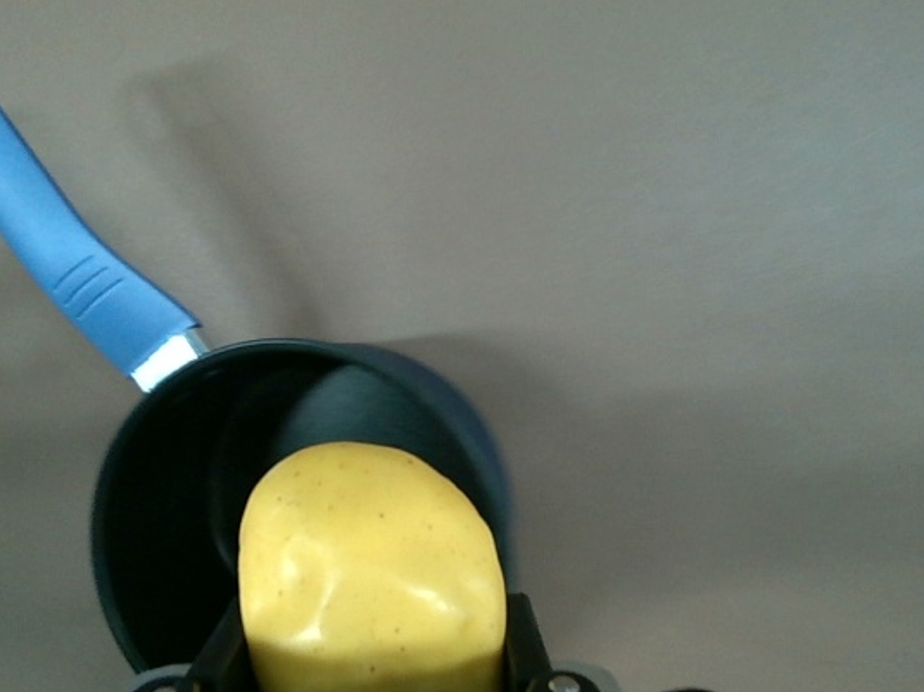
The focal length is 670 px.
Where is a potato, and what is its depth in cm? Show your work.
Position in the image: (373, 591)
Edges: (244, 617), (505, 617)
Size in the image = 505 - 244 = 261 px
Physical size ≈ 5.3 cm
Distance = focal length × physical size / size in the image = 670 × 5.3 / 261 = 13.6 cm
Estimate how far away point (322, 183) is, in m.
0.318
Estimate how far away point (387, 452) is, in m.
0.150
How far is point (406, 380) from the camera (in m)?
0.245
